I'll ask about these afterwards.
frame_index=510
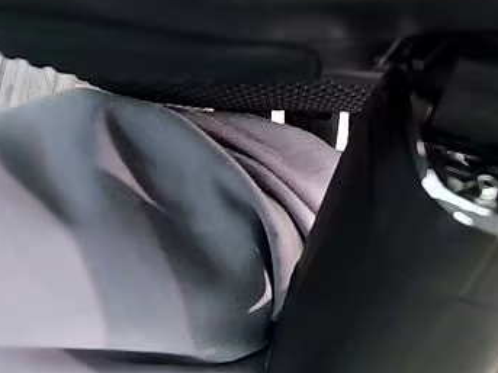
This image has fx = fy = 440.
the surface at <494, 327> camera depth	6.2 centimetres
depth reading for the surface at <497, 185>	6.0 centimetres
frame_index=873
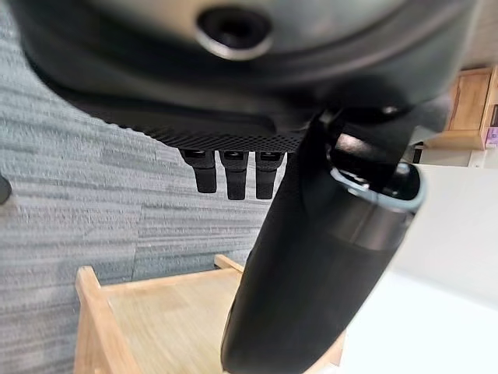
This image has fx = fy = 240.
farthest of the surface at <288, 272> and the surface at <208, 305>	The surface at <208, 305>
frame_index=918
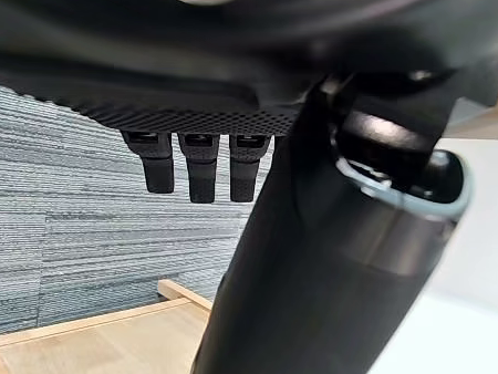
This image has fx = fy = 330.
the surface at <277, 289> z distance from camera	7.0 centimetres
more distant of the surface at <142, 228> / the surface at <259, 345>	The surface at <142, 228>
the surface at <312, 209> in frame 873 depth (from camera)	6.4 centimetres
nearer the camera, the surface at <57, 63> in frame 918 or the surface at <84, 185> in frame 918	The surface at <57, 63> in frame 918
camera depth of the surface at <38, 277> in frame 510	9.3 centimetres
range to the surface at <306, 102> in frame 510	8.9 centimetres
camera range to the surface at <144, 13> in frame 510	6.4 centimetres
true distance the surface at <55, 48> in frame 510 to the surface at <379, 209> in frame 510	5.8 centimetres
